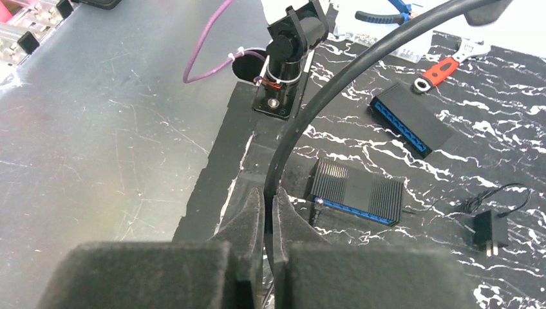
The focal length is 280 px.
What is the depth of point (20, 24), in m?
0.54
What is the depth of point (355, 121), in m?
0.51
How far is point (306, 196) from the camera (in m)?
0.44
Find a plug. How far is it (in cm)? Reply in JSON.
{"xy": [490, 222], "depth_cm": 41.4}
